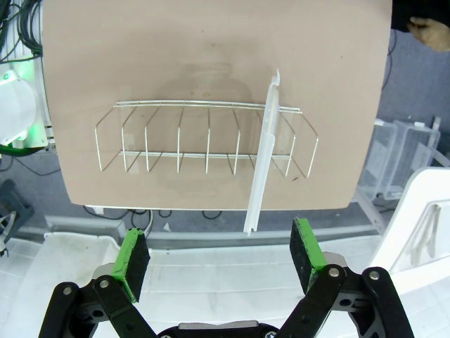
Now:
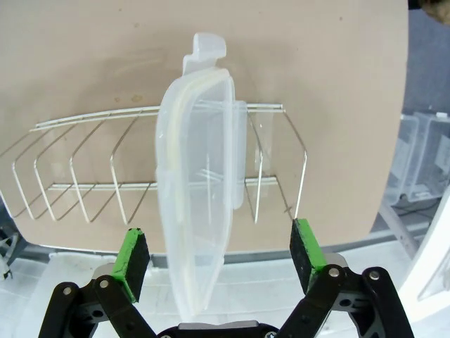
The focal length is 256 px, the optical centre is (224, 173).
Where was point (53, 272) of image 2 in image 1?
[48, 251]
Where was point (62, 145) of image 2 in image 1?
[138, 121]
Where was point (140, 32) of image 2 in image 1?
[215, 50]
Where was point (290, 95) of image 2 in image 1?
[304, 103]
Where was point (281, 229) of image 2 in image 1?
[289, 194]
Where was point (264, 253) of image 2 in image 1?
[249, 240]
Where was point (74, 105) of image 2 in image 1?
[155, 93]
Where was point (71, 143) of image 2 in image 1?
[147, 120]
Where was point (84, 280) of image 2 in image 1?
[80, 259]
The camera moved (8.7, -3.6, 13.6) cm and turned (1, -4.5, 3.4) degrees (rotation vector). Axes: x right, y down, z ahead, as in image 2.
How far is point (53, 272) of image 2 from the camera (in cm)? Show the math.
Same point in image 1: (48, 251)
Lens distortion: too large to triangulate
Depth by eye ≈ 133.5 cm
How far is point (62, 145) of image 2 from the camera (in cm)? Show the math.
Same point in image 1: (138, 121)
Lens distortion: too large to triangulate
Depth by eye ≈ 27.1 cm
